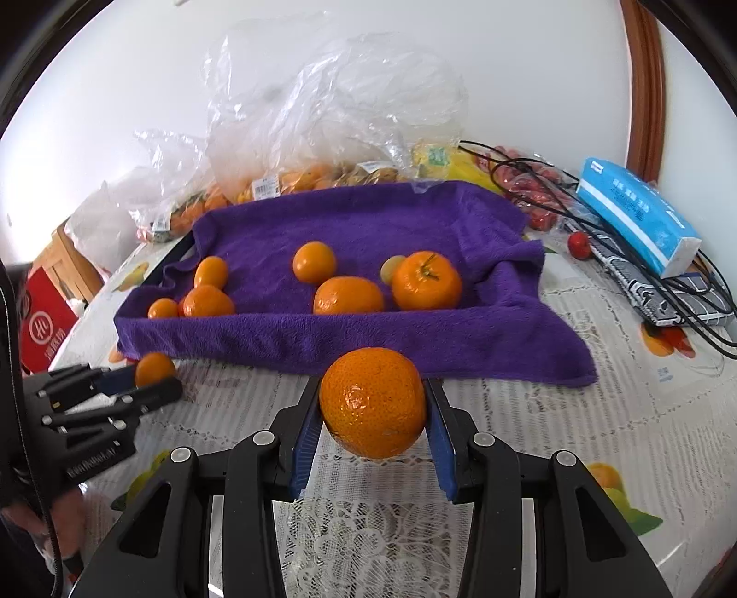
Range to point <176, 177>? approximately 27.0 cm
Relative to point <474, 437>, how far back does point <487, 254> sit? approximately 10.4 cm
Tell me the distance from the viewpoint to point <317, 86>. approximately 23.1 cm
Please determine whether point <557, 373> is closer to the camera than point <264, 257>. yes
